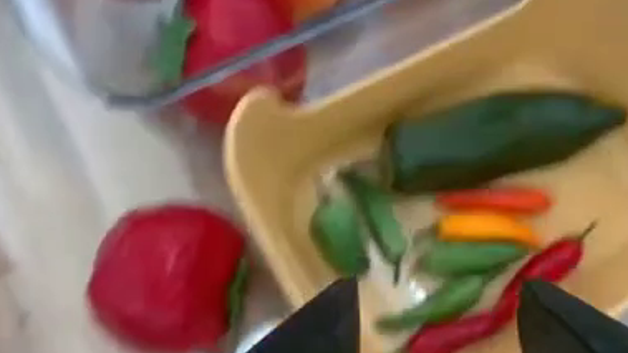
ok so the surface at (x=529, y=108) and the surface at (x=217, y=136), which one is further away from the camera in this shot The surface at (x=217, y=136)
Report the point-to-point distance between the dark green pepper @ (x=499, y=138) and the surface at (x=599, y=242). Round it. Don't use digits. Eight centimetres
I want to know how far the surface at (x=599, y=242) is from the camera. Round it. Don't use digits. Twenty-six centimetres
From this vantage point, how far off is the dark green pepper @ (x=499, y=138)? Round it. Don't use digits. Twenty-five centimetres
